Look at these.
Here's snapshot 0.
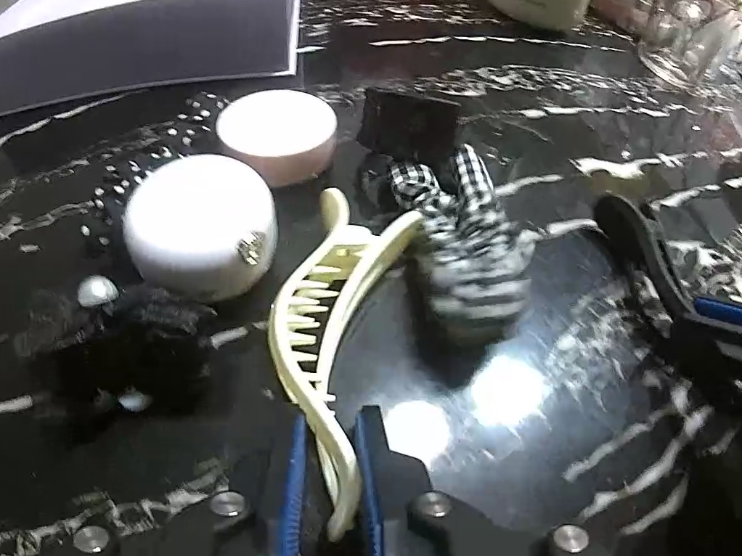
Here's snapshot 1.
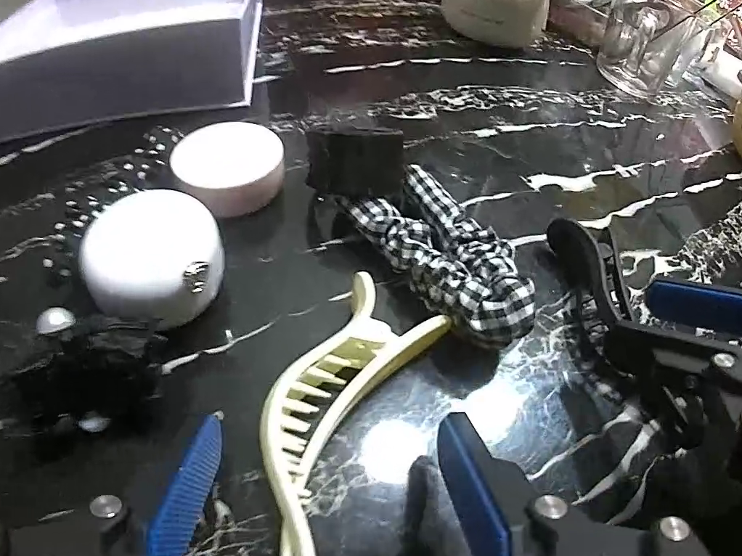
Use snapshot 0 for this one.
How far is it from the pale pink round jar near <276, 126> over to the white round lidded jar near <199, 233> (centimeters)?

7.4 cm

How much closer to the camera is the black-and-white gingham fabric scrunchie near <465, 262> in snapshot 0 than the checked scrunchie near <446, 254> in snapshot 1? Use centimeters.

2.7 cm

